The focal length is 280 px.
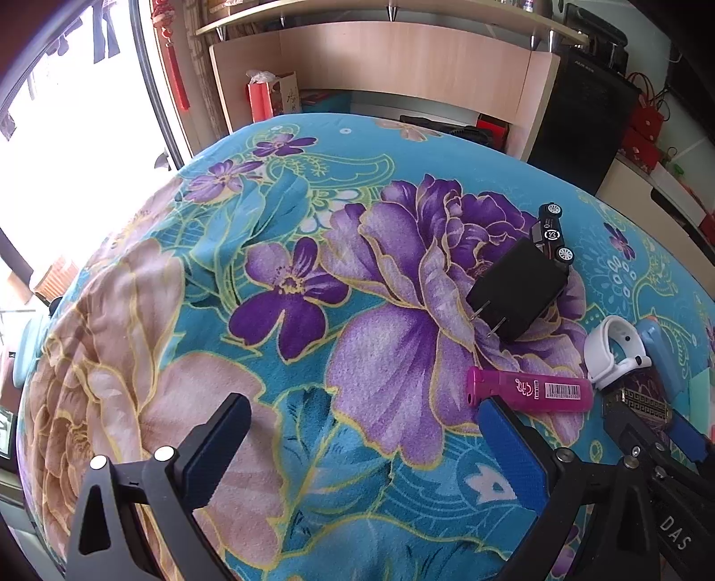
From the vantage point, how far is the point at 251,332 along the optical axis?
136 millimetres

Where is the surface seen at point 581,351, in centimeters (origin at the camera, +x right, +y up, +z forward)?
(14.0, -2.3, 13.3)

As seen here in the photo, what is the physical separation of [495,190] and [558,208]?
69 mm

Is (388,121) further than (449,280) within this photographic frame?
Yes

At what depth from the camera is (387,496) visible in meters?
0.10

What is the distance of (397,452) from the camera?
10.9cm

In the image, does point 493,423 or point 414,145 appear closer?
point 493,423

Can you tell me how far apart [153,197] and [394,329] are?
266 mm

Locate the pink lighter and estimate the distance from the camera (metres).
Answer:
(530, 393), 0.114 metres

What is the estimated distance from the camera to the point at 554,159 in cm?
78.1

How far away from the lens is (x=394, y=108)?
1194mm

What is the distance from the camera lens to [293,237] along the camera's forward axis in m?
0.17

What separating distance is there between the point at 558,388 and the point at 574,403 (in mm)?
15

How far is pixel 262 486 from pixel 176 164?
5.185 feet

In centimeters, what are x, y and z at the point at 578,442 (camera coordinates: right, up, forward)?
(12.0, -7.1, 10.5)

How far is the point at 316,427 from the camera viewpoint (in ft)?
0.38

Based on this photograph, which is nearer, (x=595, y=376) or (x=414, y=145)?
(x=595, y=376)

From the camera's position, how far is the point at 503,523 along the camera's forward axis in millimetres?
88
